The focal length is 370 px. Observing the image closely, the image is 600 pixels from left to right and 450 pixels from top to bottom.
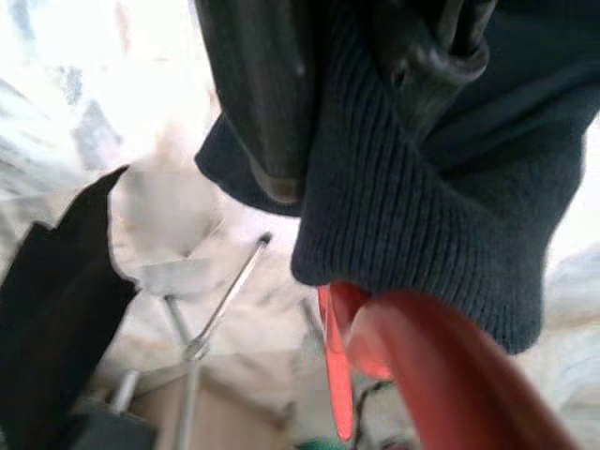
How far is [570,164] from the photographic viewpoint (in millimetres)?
104

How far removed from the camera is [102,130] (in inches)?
36.82

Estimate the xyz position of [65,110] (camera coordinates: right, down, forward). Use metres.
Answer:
(-0.574, -0.301, 0.908)

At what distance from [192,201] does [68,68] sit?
0.42 meters

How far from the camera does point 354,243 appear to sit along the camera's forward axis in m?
0.07

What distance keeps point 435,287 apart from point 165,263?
1247 millimetres

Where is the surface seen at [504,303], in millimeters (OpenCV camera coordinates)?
(39, 13, 69)

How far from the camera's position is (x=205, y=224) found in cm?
110.6

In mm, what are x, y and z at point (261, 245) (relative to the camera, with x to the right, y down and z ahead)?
(-112, 37, 1101)

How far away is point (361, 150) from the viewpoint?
0.06m

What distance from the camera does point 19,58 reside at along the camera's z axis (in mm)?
841

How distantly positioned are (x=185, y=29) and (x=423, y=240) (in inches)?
34.81

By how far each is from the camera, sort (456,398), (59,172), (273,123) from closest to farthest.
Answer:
(456,398) < (273,123) < (59,172)

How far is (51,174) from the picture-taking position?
3.356 ft

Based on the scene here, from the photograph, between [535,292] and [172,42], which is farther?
[172,42]

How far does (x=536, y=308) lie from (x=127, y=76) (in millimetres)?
965

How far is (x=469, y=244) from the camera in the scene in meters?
0.07

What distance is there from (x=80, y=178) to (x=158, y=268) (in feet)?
1.21

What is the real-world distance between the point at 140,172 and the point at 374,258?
105.2 cm

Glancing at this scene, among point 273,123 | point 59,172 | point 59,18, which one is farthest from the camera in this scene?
point 59,172

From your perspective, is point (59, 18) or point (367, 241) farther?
point (59, 18)

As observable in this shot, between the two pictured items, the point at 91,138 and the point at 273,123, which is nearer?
the point at 273,123

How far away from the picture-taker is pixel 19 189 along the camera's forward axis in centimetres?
106.0
